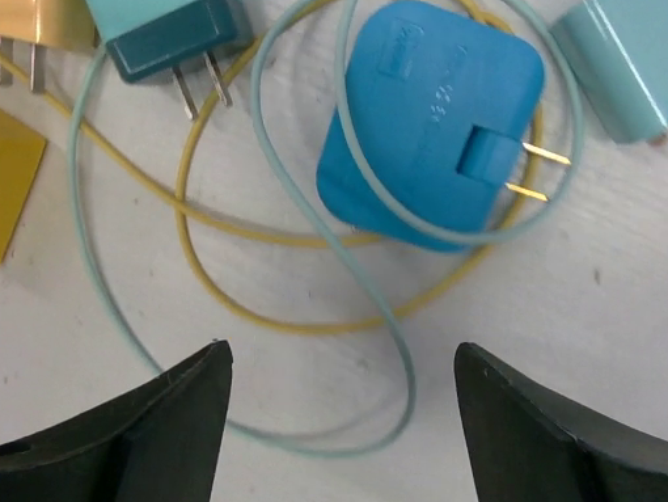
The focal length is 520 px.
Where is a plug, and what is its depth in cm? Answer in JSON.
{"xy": [167, 19], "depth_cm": 14.9}
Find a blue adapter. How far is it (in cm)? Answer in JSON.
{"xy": [445, 88], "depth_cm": 14.6}
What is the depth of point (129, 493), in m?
0.080
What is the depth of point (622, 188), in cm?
16.9
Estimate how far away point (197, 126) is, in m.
0.183
